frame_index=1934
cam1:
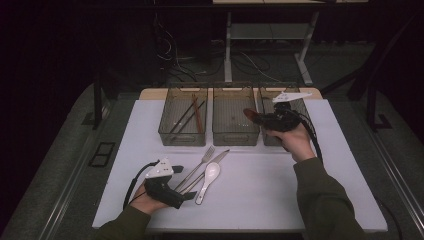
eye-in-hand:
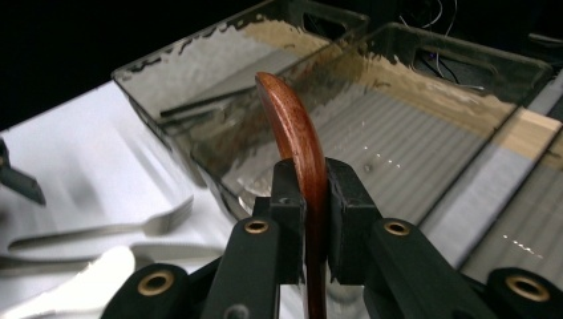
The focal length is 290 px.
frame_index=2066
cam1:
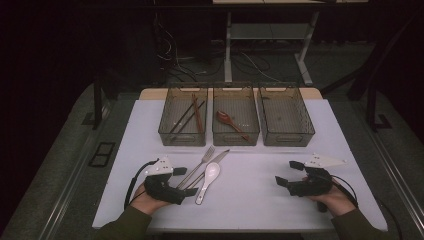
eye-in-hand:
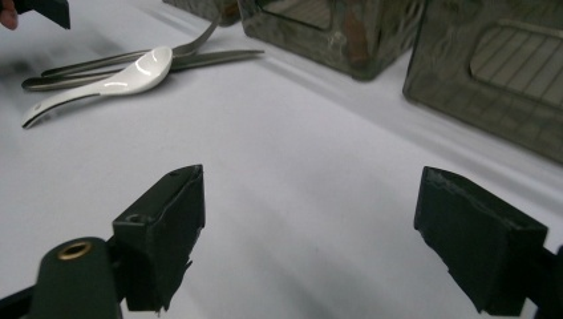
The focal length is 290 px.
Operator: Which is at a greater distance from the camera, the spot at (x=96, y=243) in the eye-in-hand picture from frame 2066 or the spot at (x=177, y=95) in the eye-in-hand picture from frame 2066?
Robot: spot at (x=177, y=95) in the eye-in-hand picture from frame 2066
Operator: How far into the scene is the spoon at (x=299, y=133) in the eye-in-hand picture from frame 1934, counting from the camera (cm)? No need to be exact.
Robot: 9
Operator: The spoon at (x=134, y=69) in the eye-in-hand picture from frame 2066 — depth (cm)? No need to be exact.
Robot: 24
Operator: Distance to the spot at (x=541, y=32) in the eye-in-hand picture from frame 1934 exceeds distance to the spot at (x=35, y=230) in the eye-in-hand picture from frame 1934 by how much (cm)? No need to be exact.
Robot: 119
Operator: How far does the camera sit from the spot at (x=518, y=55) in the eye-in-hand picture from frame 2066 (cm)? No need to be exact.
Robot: 21
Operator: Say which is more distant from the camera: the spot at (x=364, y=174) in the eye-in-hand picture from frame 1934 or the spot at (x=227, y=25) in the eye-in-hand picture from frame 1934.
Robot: spot at (x=227, y=25) in the eye-in-hand picture from frame 1934
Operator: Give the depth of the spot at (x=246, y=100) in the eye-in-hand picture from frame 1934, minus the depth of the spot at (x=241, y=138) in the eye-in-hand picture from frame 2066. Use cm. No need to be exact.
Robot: 7
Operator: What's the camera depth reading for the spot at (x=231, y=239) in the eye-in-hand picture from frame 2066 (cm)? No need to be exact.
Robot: 15
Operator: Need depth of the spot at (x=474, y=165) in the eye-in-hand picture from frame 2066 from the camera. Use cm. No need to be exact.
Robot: 16
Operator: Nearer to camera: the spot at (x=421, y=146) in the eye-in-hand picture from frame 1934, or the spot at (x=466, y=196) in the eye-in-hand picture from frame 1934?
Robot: spot at (x=466, y=196) in the eye-in-hand picture from frame 1934
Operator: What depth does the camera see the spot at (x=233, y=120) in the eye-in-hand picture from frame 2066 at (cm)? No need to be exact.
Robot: 21
